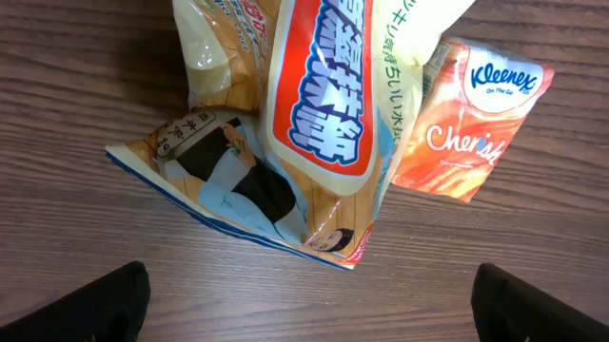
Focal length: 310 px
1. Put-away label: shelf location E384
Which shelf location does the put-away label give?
E384
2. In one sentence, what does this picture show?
A crinkled, shiny snack bag with Asian lettering lies beside a small Kleenex tissue pack on a wooden surface, with dark gripper fingers at the lower corners.
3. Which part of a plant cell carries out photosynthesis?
The chloroplast
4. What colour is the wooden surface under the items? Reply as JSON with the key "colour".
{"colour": "brown"}
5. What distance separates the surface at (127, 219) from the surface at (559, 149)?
0.268m
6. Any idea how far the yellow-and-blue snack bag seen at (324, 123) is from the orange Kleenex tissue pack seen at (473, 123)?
0.081m
